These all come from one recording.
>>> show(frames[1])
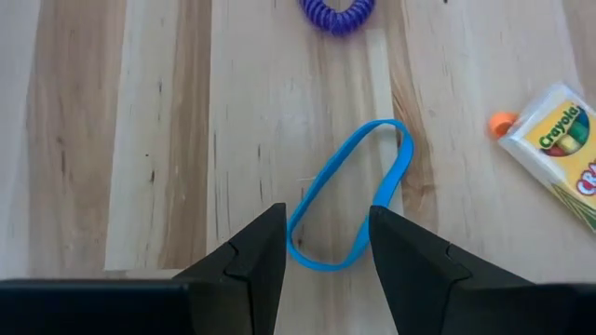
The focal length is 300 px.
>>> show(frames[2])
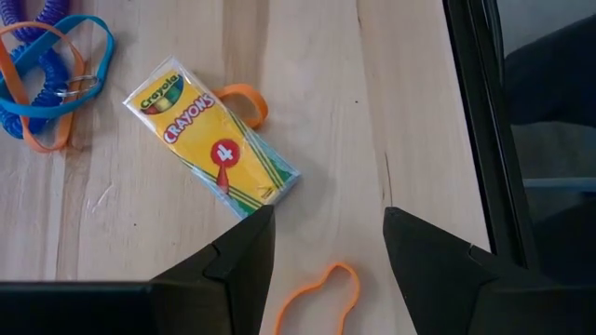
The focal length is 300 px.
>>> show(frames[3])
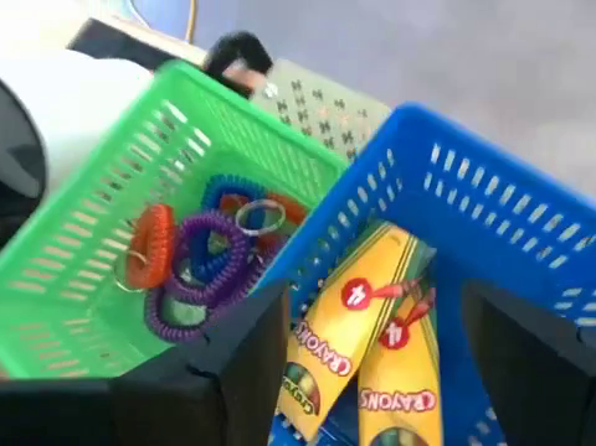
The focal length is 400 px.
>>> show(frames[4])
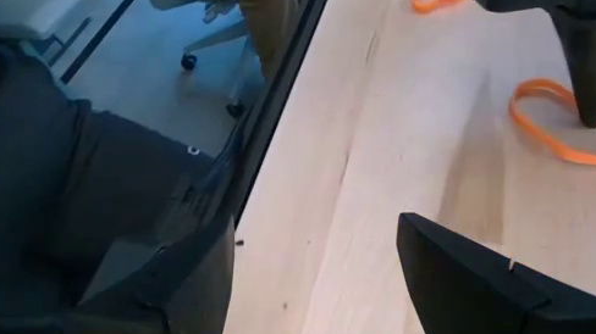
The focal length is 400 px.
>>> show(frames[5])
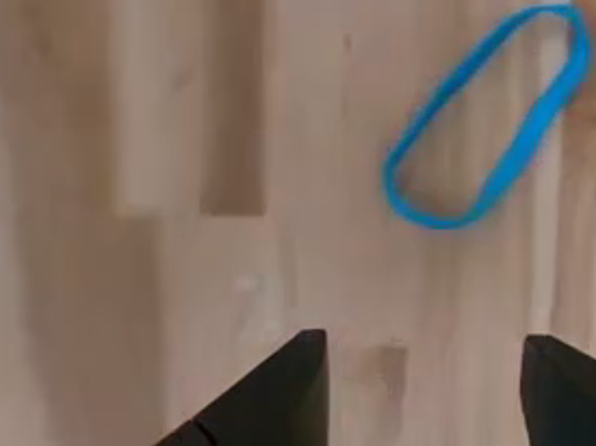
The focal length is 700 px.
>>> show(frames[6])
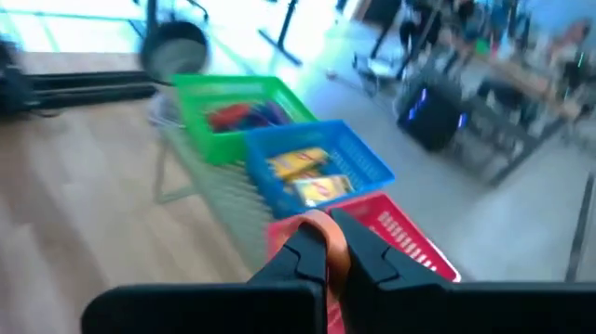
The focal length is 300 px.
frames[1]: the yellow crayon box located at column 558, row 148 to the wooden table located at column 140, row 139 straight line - 184 mm
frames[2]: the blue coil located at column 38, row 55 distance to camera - 175 mm
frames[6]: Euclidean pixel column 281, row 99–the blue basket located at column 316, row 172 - 129 mm
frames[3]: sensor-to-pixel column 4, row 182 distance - 323 mm
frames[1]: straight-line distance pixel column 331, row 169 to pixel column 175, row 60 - 94 mm
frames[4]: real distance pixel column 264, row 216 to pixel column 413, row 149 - 93 mm
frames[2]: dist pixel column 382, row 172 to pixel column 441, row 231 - 82 mm
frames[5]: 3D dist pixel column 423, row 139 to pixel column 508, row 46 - 37 mm
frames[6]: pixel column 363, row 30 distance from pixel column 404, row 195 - 3319 mm
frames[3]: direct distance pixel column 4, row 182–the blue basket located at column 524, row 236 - 355 mm
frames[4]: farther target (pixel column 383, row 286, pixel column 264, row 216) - Pixel column 264, row 216
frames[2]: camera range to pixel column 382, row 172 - 162 mm
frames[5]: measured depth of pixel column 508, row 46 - 204 mm
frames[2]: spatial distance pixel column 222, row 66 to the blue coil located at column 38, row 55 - 108 mm
